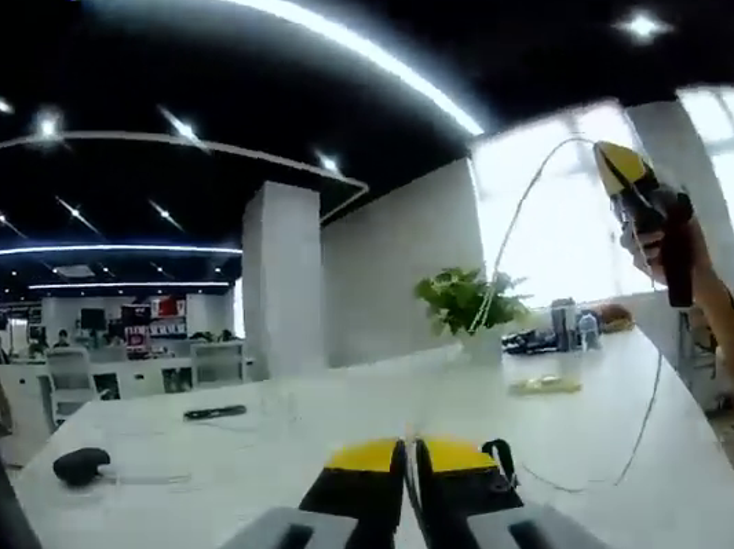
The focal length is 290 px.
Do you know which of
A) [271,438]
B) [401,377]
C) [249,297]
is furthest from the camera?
[249,297]

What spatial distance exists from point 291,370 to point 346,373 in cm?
180.7

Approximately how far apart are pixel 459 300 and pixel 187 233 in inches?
176.76

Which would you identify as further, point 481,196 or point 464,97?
point 481,196

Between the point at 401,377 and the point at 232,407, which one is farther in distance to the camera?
the point at 401,377

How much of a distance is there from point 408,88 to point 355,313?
96.64 inches

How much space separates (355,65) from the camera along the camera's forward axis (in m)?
1.830

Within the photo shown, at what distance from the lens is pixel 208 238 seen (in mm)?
4197

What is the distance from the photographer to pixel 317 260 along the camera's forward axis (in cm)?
307.1

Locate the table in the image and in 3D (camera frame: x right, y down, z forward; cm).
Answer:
(362, 412), at (-1.2, 25.1, 49.3)

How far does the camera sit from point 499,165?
7.766 feet

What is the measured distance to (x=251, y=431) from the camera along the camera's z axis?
395 millimetres

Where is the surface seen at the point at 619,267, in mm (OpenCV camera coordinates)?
(1863, -111, 1576)

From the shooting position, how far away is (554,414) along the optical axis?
32.6cm

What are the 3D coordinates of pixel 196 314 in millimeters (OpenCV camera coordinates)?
(-2959, 595, 4356)

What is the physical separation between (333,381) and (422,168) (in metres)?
2.703

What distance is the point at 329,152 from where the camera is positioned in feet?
9.229

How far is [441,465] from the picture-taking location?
0.079 meters
